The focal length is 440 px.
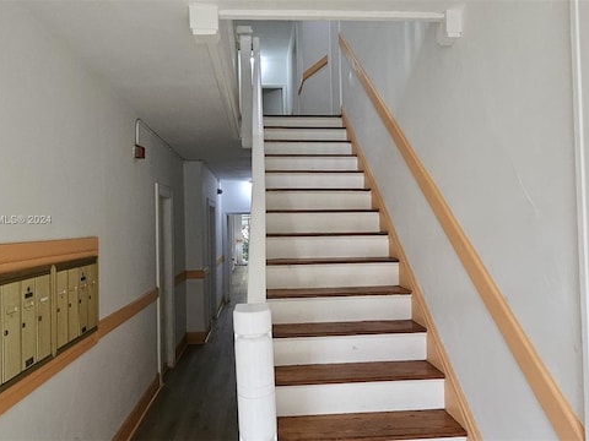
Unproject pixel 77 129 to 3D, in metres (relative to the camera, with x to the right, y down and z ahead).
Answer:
(-1.16, -0.49, 2.33)

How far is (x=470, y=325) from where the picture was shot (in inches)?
72.6

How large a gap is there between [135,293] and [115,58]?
183cm

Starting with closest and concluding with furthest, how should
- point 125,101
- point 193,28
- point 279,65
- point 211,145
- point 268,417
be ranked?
point 268,417 < point 193,28 < point 125,101 < point 211,145 < point 279,65

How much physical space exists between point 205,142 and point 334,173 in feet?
5.19

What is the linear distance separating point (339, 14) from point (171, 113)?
6.17 feet

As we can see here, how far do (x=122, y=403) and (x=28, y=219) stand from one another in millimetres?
1782

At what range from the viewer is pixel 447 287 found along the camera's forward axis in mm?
2065

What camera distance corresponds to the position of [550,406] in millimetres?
1351

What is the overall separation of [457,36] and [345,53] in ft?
8.88

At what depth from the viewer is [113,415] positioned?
2846 mm

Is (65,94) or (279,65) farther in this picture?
(279,65)

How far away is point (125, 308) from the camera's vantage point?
3.12 m

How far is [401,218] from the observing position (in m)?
2.73

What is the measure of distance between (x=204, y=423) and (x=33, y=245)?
2.24 meters

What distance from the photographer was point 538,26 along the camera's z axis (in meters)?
1.37

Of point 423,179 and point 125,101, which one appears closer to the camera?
point 423,179

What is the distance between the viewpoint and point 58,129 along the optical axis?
210cm

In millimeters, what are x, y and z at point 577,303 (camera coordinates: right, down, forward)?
(783, 229, 1234)

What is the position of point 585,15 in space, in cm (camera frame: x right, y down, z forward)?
(75, -53, 115)

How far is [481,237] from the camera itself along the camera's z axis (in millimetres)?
1747

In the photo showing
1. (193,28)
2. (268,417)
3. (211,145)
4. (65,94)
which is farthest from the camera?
(211,145)

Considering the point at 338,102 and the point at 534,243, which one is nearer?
the point at 534,243
